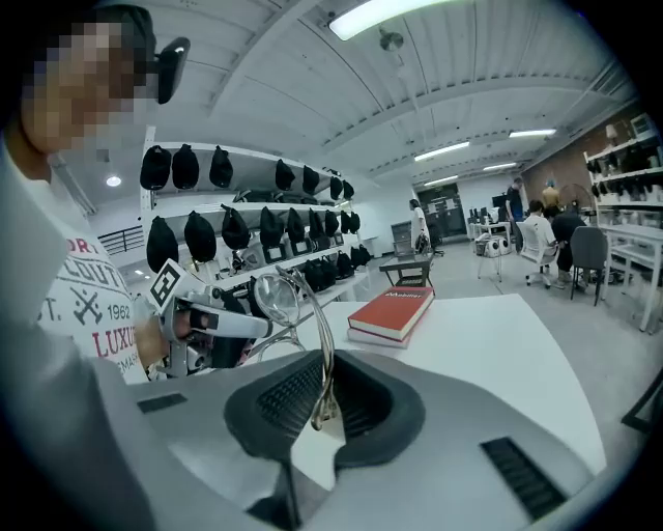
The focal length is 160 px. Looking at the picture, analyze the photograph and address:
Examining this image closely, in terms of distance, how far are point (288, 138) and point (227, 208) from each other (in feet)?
6.857

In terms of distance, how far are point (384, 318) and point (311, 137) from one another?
9.418 feet

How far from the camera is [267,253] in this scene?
108.9 centimetres

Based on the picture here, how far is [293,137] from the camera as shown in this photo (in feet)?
6.467

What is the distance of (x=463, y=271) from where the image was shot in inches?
99.00

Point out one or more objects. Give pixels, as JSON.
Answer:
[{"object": "glasses", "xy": [295, 306]}]

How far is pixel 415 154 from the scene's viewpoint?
3.045 meters

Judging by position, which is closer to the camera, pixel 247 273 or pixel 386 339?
pixel 386 339

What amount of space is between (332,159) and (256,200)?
259.4cm

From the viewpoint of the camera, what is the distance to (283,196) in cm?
126.2

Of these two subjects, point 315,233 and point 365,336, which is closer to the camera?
point 365,336

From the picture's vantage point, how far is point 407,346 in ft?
1.126

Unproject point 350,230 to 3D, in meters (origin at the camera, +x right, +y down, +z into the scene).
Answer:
(0.217, -0.448, 1.763)

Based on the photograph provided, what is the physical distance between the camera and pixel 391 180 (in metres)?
4.408

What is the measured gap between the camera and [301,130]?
1858 millimetres

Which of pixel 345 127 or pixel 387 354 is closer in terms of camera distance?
pixel 387 354

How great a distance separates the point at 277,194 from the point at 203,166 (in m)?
0.623

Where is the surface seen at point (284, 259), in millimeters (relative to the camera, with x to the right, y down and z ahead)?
(-386, -79, 1238)
